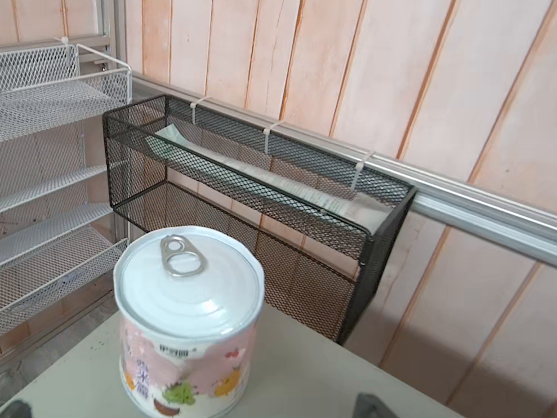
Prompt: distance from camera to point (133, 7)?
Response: 52.4 centimeters

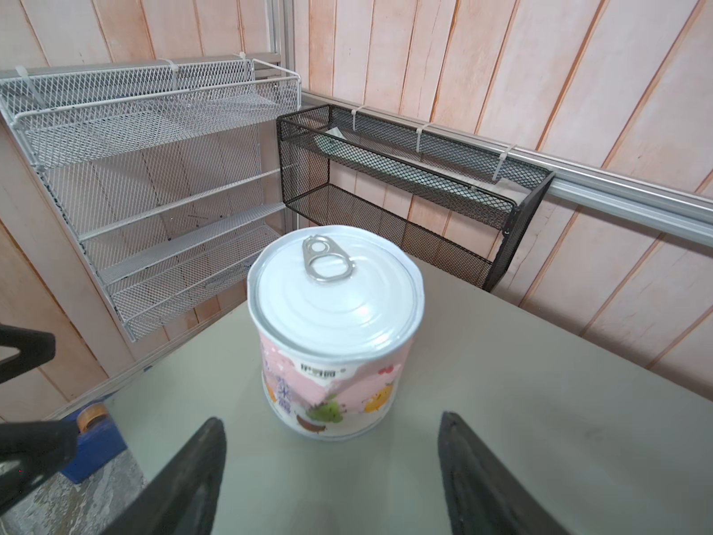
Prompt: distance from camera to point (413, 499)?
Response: 12.7 centimeters

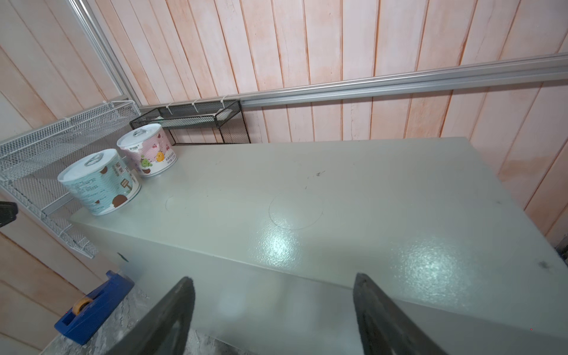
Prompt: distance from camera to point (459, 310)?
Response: 12.2 centimeters

